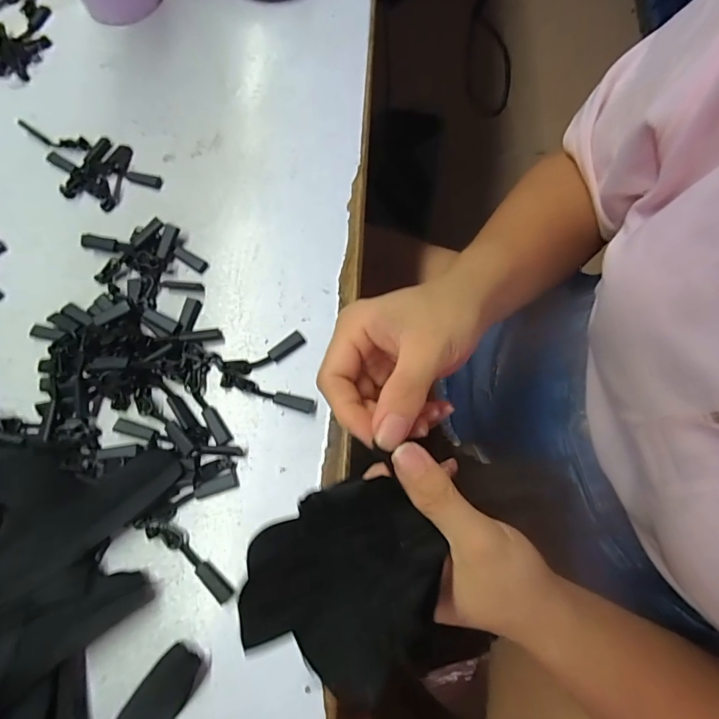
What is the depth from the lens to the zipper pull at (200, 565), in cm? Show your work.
Edge pixels: (151, 522), (232, 597)
Physical size across the line of sight: about 6.0 cm
Size in the image = sqrt((232 - 151)^2 + (597 - 522)^2) = 110 px
Focal length: about 440 px
Depth = focal length * physical size / size in the image = 440 * 6.0 / 110 = 24.0 cm
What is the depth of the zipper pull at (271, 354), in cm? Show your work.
Edge pixels: (223, 370), (303, 335)
Physical size across the line of sight: about 5.4 cm
Size in the image = sqrt((303 - 223)^2 + (370 - 335)^2) = 87 px
Depth = focal length * physical size / size in the image = 440 * 5.4 / 87 = 27.3 cm
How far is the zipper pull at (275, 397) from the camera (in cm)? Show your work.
Edge pixels: (221, 379), (316, 409)
Physical size across the line of sight: about 6.1 cm
Size in the image = sqrt((316 - 221)^2 + (409 - 379)^2) = 100 px
Depth = focal length * physical size / size in the image = 440 * 6.1 / 100 = 26.8 cm
